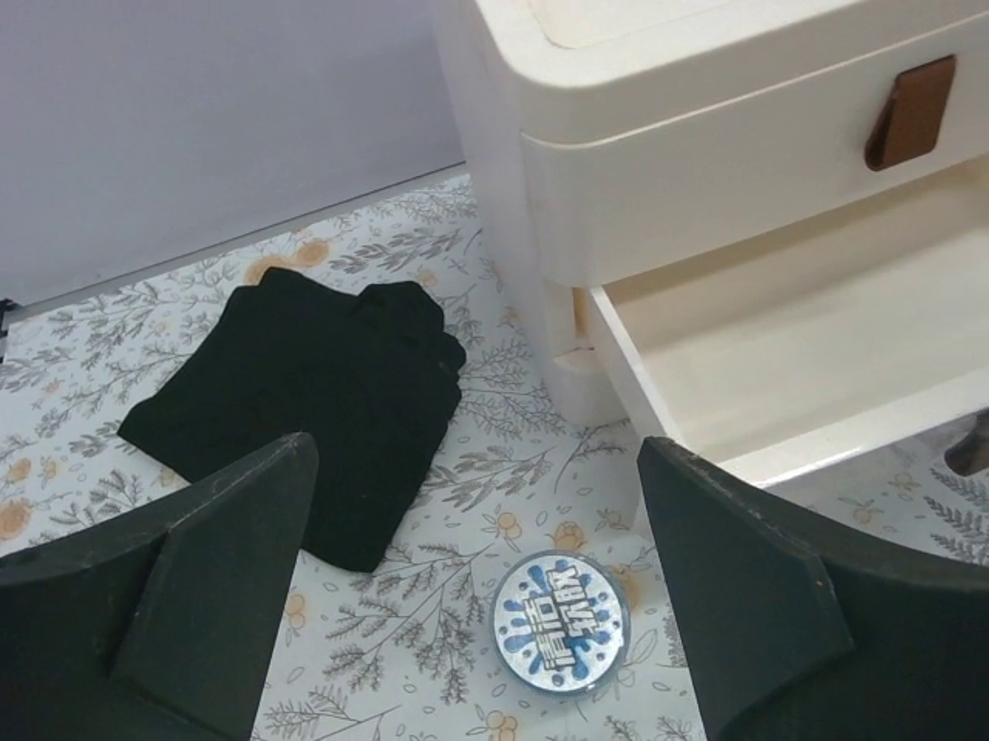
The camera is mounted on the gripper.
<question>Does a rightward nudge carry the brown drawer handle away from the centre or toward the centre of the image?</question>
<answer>away from the centre</answer>
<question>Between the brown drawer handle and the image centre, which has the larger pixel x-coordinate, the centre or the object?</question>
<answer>the object</answer>
